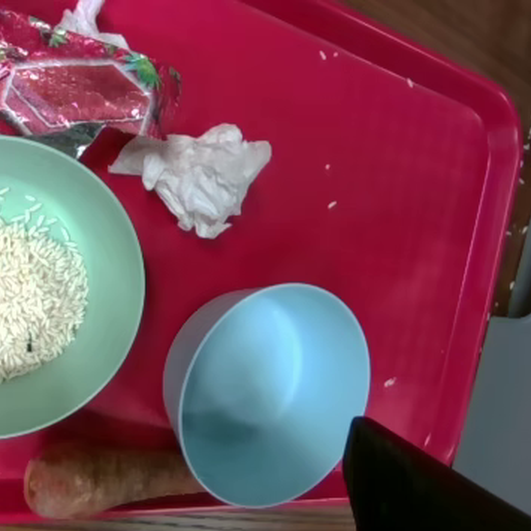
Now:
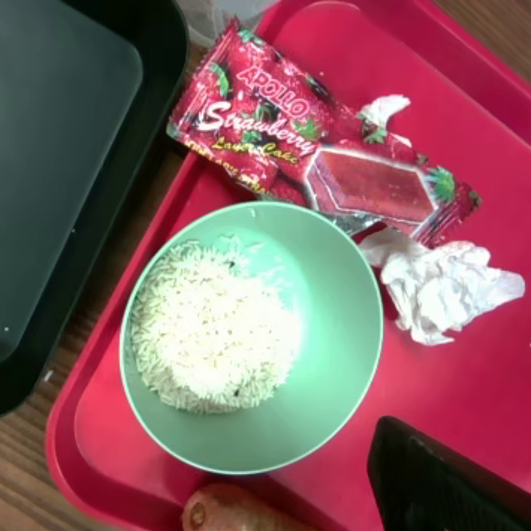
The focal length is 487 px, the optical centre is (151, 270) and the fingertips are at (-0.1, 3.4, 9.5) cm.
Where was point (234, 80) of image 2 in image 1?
out of view
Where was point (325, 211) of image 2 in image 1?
[38, 133]
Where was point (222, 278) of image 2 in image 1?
out of view
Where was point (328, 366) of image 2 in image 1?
[111, 293]
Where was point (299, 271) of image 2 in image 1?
[56, 204]
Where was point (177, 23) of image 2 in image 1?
out of view
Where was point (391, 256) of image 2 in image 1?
[145, 160]
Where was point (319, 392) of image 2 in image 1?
[109, 322]
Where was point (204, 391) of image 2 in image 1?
out of view
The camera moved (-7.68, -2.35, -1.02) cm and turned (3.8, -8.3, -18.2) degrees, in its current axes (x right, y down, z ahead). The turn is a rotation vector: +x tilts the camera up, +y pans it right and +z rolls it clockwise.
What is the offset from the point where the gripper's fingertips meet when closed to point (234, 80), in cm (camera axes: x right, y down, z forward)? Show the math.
Same point in image 1: out of view, so can't triangulate
Estimated depth ≈ 21.4 cm
Right of the camera = (x - centre x) * depth / focal length = (234 - 151) * 21.4 / 487 = 3.6 cm
Down from the camera = (y - centre y) * depth / focal length = (80 - 270) * 21.4 / 487 = -8.3 cm
Offset = (right, down, depth) - fingertips = (3.6, -8.3, 21.4) - (-0.1, 3.4, 9.5) = (3.7, -11.7, 11.9) cm
Between the fingers? no
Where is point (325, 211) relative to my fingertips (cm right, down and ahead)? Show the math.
Same point in image 1: (38, 133)
Lens distortion: small
Corrected for the turn = (38, 133) rotated by (-3.8, 8.3, 18.2) degrees = (152, 152)
Disparity in x = 152 - 325 = -173 px
Pixels from centre = 152 - 151 = 1 px
Depth = (focal length * move right - pixels from centre * move ahead) / disparity = (487 * (-7.68) - 1 * (-1.02)) / (-173) = (-3740.16 - (-1.02)) / (-173) = -3739.14 / (-173) = 21.6 cm
Right of the camera = (x - centre x) * depth / focal length = (325 - 151) * 21.6 / 487 = 7.7 cm
Down from the camera = (y - centre y) * depth / focal length = (211 - 270) * 21.6 / 487 = -2.6 cm
Offset = (right, down, depth) - fingertips = (7.7, -2.6, 21.6) - (-0.1, 3.4, 9.5) = (7.8, -6.0, 12.1) cm
Between the fingers? no
